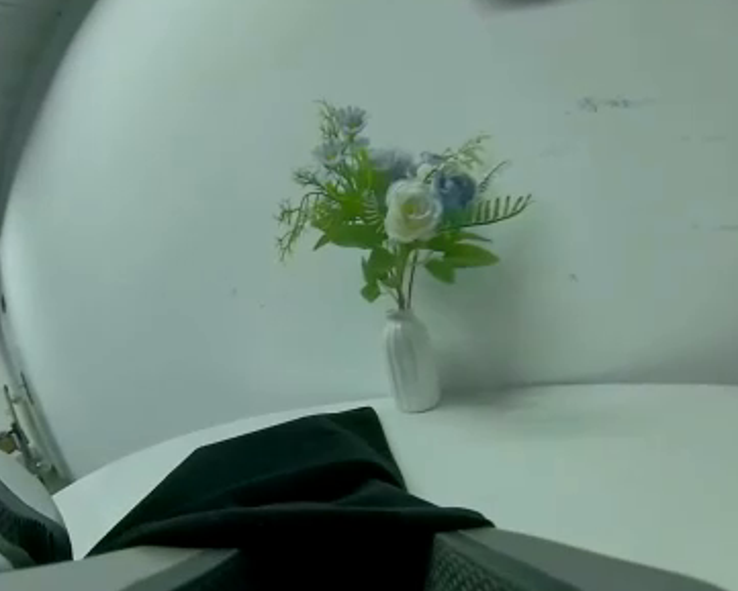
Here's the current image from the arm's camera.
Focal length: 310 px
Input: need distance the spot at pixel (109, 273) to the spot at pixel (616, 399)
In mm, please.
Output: Looks like 1106 mm.
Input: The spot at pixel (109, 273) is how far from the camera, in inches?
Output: Roughly 28.3 in from the viewpoint.
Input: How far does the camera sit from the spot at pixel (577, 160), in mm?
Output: Depth: 321 mm.
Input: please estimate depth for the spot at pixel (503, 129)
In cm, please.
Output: Maybe 34.9 cm.
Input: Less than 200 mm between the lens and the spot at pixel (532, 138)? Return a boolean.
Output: False
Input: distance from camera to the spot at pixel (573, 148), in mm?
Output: About 321 mm.
